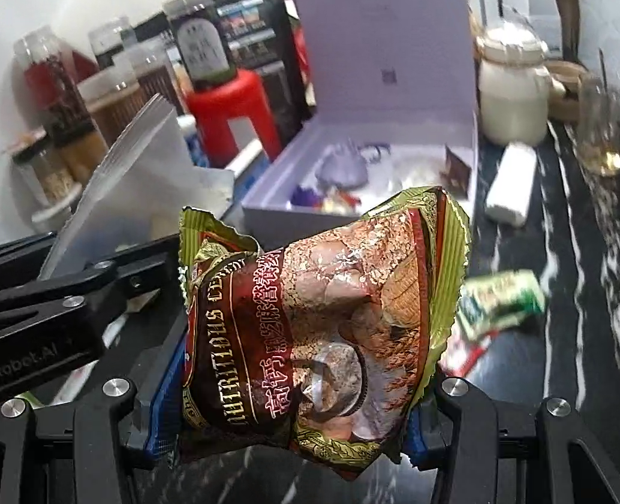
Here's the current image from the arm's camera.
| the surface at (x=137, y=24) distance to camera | 405 mm |
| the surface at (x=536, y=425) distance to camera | 72 mm |
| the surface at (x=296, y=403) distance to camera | 85 mm |
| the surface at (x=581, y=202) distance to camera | 327 mm |
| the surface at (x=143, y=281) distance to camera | 116 mm |
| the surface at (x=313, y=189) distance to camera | 450 mm |
